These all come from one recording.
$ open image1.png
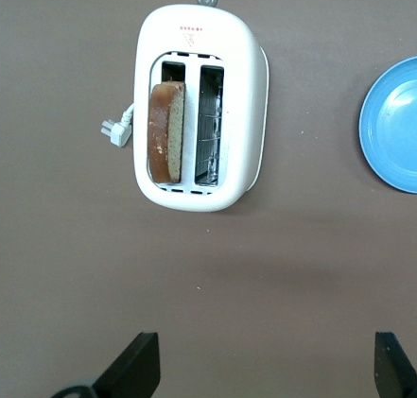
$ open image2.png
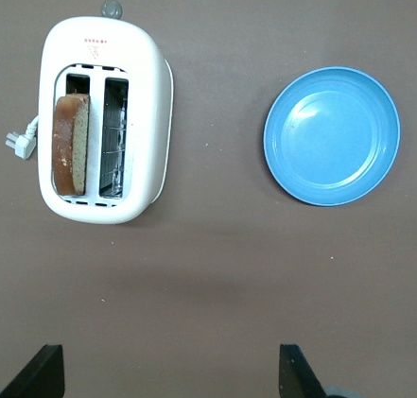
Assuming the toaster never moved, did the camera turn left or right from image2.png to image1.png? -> left
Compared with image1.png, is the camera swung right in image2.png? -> yes
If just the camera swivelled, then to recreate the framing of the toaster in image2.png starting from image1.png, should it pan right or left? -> right
